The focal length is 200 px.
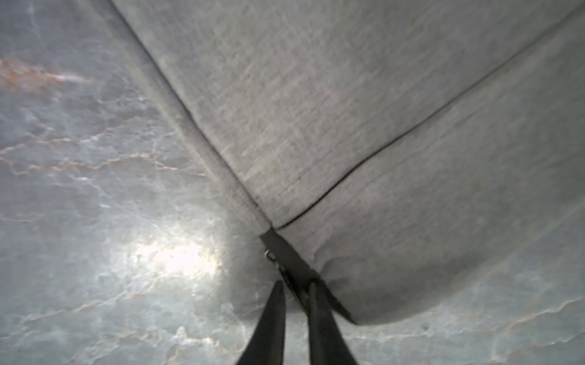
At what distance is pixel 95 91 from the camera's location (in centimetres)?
8.5

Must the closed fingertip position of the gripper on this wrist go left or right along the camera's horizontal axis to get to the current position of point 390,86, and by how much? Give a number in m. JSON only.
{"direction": "right", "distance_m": 0.039}

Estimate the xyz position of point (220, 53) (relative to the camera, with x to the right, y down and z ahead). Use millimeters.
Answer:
(-27, -46, 79)

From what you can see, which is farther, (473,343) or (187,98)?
(473,343)

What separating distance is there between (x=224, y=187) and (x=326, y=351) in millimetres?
68

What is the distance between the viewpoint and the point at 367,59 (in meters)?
0.08

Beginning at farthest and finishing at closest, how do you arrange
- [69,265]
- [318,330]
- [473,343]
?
1. [473,343]
2. [69,265]
3. [318,330]

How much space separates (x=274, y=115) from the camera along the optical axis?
8.4cm

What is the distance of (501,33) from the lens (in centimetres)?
8.0

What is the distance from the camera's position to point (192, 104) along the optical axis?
3.37 inches

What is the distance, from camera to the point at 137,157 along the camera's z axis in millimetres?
89

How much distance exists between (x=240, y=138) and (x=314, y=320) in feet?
0.24

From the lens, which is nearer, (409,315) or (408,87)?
(408,87)

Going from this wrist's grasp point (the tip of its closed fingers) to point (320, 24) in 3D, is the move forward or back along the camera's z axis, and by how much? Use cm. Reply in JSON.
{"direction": "back", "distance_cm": 1.9}

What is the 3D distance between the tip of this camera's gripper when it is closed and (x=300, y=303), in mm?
10

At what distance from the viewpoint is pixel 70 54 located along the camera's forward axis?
0.08 metres

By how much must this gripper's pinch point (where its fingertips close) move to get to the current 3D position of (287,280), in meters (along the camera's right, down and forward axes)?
(-0.002, -0.005, 0.005)

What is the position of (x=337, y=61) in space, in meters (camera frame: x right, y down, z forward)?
(0.018, -0.042, 0.078)

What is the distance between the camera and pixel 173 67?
0.08 metres

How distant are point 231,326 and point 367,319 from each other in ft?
0.23

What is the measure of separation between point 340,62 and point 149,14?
0.248 feet

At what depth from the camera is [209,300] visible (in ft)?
0.33

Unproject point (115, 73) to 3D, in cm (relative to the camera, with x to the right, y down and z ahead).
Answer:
(-7.3, -4.1, 8.4)

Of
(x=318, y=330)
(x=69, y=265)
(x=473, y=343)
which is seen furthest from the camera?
(x=473, y=343)

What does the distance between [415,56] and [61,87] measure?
5.60 inches

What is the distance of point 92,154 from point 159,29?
0.184 ft

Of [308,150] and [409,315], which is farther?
[409,315]
